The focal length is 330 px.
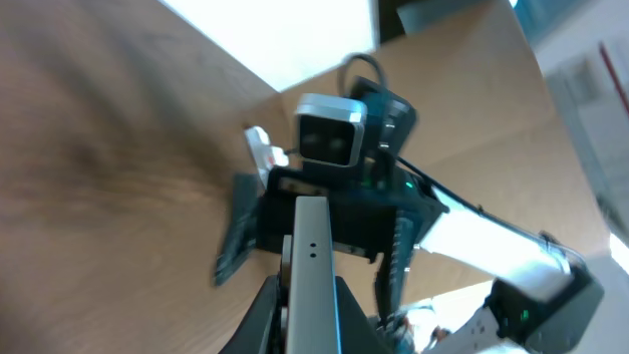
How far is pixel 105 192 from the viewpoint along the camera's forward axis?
0.306m

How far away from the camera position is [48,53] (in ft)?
0.977

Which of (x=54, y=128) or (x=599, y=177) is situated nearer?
(x=54, y=128)

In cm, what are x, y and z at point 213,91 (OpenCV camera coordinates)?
(-19.8, -16.7, 63.6)

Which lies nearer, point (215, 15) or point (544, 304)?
point (544, 304)

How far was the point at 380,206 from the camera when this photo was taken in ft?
0.771

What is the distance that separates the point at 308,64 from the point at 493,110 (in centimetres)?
58.1

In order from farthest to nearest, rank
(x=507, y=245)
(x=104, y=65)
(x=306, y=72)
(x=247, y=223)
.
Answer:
(x=306, y=72) → (x=104, y=65) → (x=507, y=245) → (x=247, y=223)

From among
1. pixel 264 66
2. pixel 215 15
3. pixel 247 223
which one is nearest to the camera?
pixel 247 223

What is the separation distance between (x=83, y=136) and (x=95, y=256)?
0.372 feet

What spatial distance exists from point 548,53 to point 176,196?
102.09 inches

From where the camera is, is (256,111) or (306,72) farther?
(306,72)

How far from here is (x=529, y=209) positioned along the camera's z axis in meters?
0.957

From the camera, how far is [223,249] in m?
0.190

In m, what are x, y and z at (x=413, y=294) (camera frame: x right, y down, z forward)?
(0.294, 0.347, 0.960)

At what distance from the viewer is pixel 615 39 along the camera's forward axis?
2.223 metres

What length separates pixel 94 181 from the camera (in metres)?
0.299

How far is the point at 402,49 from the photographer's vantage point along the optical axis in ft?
3.429

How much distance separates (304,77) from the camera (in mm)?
1118

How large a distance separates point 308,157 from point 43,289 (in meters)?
0.207

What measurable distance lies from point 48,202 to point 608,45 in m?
3.317

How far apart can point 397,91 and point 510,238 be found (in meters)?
0.788

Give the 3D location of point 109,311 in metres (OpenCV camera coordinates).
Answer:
(-0.169, 0.111, 0.267)
